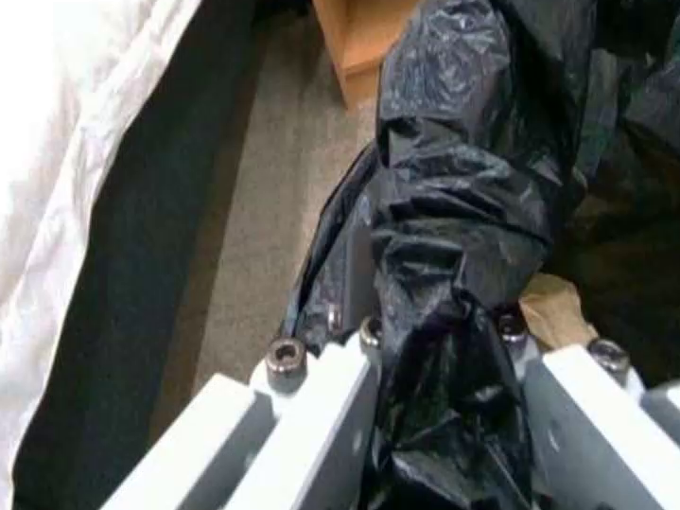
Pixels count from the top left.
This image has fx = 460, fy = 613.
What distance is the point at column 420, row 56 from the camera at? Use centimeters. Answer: 13.9 centimeters
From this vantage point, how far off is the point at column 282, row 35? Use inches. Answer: 44.1 inches
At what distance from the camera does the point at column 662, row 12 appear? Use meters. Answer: 0.172 meters
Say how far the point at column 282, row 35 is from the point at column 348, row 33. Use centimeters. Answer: 28.8 centimeters
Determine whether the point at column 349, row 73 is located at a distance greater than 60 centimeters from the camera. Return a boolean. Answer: true
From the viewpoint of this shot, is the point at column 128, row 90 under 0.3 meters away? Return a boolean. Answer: false
